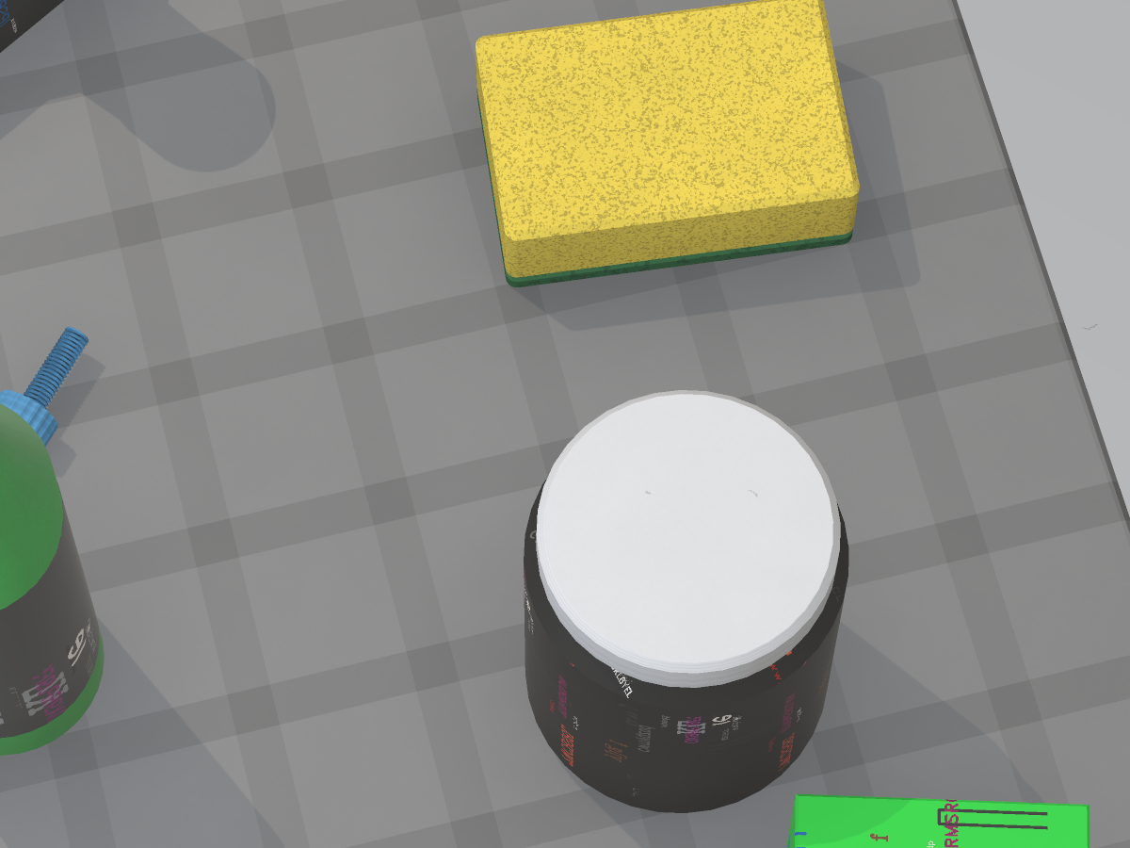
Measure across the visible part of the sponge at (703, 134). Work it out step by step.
True size ~ 10.4 cm
Edges: (488, 163), (845, 116)
Apparent size = sqrt((845 - 488)**2 + (163 - 116)**2) = 360 px
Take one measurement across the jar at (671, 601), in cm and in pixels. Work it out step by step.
True size ~ 8.3 cm
Edges: (524, 601), (843, 601)
Apparent size = 843 - 524 = 319 px
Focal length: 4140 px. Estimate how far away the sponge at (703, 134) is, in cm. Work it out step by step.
Distance from the camera = focal length * true size / apparent size = 4140 * 10.4 / 360 = 119.6 cm
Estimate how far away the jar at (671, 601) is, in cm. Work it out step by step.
Distance from the camera = focal length * true size / apparent size = 4140 * 8.3 / 319 = 107.7 cm
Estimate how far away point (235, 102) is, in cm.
123.7
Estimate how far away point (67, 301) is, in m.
1.211
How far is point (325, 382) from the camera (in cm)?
120.1
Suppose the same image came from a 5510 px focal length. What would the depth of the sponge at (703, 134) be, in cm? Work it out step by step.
Distance from the camera = focal length * true size / apparent size = 5510 * 10.4 / 360 = 159.2 cm
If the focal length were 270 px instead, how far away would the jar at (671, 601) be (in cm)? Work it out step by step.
Distance from the camera = focal length * true size / apparent size = 270 * 8.3 / 319 = 7.0 cm
